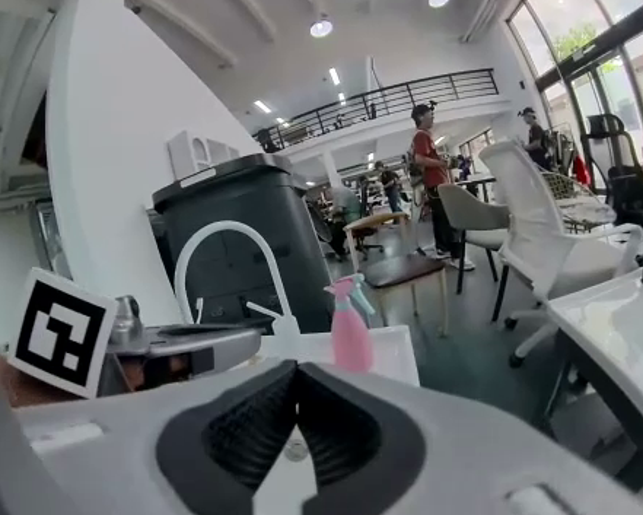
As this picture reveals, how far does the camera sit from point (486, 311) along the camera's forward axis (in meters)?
1.204

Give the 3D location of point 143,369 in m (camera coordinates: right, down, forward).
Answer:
(-0.115, 0.076, 0.109)

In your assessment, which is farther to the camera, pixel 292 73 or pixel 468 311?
pixel 292 73

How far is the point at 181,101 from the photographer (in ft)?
6.399

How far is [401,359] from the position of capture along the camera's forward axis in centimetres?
41.5

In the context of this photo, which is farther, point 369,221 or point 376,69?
point 376,69

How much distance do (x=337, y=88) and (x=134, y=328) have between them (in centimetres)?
683.1

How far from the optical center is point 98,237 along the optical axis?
446mm

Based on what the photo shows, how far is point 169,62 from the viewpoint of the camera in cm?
175.5

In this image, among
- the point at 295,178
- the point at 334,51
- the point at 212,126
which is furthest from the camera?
the point at 334,51

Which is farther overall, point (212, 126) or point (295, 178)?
point (212, 126)

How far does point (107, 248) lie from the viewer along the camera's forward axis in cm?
47.0

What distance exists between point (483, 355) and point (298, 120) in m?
6.340

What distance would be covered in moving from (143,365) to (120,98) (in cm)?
243.4

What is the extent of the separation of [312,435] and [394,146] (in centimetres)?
675.0

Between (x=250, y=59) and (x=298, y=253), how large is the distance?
661.4cm

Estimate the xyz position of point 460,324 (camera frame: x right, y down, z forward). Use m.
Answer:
(0.813, 0.388, 1.176)

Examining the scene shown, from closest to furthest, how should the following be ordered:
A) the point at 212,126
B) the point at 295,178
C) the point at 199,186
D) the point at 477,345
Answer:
the point at 199,186 → the point at 295,178 → the point at 477,345 → the point at 212,126

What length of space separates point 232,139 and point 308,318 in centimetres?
319.6

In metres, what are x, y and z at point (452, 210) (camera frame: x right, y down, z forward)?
(0.798, -0.276, 1.242)

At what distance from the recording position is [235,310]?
0.746m

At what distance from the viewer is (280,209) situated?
71.4cm

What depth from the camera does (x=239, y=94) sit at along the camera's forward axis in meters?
4.925
